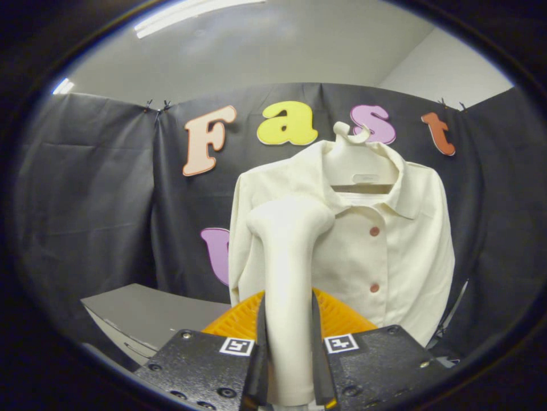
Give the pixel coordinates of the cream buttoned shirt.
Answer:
(395,245)

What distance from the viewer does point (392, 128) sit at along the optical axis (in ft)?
1.99

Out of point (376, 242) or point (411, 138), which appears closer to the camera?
point (376, 242)

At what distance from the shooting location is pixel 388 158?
0.881ft

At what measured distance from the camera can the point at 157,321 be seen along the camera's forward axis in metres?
0.31

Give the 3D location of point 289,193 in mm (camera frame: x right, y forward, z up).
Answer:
(22, 258, 20)

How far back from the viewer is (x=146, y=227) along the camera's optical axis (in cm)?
64.1

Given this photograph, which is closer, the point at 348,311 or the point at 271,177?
the point at 348,311

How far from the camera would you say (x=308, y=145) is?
0.65 m

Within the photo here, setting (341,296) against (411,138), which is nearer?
(341,296)

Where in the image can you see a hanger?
[358, 165]

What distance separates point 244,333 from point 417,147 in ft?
2.88

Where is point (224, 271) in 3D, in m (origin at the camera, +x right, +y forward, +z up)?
(-0.202, 0.692, -0.300)

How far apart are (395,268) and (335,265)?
3.86 inches

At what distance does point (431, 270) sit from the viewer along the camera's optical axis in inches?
8.10

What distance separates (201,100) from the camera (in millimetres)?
735

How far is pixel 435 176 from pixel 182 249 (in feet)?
2.87

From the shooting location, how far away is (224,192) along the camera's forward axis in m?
0.68

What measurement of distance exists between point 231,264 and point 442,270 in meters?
0.36
